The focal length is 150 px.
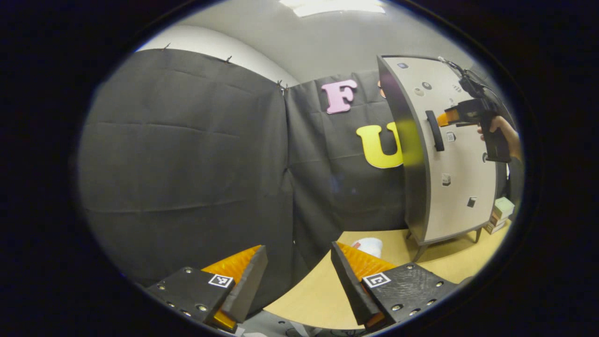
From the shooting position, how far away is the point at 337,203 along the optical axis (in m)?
1.006

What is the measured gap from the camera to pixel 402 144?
61.8cm

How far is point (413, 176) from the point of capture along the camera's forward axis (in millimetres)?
503

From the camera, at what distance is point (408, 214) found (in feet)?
1.895

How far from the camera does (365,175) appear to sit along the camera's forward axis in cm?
90.3

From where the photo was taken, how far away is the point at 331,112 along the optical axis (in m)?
1.034

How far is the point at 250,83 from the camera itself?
92.7 cm

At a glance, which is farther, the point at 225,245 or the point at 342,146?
the point at 342,146

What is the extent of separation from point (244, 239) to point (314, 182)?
0.640 m

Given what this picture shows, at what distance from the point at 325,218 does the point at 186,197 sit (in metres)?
0.917

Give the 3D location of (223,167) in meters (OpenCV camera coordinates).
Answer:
(-0.383, -0.017, 0.693)

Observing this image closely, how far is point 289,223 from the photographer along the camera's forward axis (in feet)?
3.361

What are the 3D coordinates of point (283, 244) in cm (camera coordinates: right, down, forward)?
(-10.7, 57.9, 92.3)

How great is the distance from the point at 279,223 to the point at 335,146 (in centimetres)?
71.5

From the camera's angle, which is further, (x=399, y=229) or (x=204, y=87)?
(x=399, y=229)

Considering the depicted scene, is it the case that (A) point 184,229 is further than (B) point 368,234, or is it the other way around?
(B) point 368,234

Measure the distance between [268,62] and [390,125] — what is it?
6.897ft

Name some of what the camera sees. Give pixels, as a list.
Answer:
- counter [322, 290]
